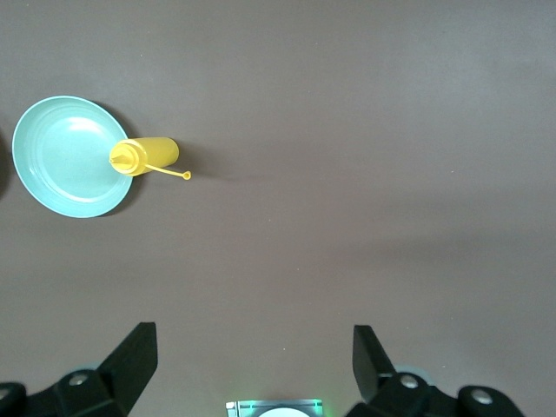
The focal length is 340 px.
Query: The mint-green plate located at <65, 156> — depth? No need to be exact. Tell me briefly.
Result: It's 566 mm away.
Query: At what distance from the camera does the yellow squeeze bottle located at <143, 156> appear? No need to be exact. Tell me briefly.
Result: 432 mm.
Query: What's the camera's distance to point <361, 277>? No need to be exact. Tell me briefly.
Result: Estimated at 618 mm.
Query: Has point <492, 76> got more than 1000 mm of space between it and the camera?
Result: No.
Query: Which lies at a shorter distance from the camera: point <159, 155> or point <320, 156>? Tell me briefly.
Result: Point <159, 155> sits closer.
Query: I'd like the distance from the camera to point <127, 233>. No need to be exact. Tell me briefly.
Result: The depth is 604 mm.
Query: Tell me if point <188, 129> is nearer to the camera than 1200 mm.
Result: Yes.
